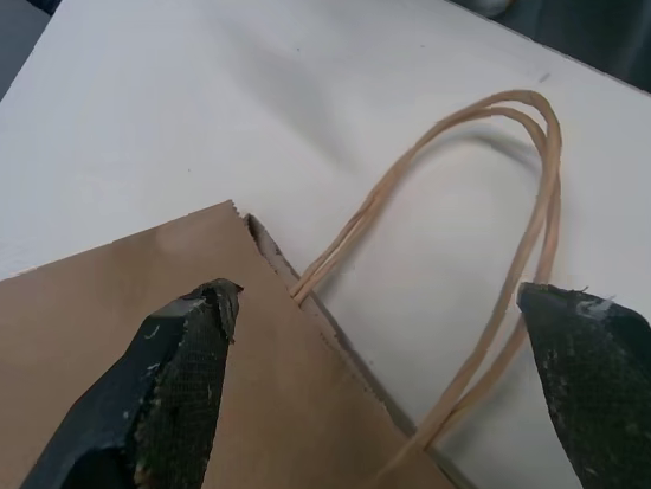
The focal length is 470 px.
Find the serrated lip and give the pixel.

(316, 315)

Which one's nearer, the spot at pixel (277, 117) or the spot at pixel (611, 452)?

The spot at pixel (611, 452)

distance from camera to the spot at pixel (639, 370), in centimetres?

6 centimeters

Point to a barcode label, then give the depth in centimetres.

I'd need a view that shows the barcode label, and this one doesn't.

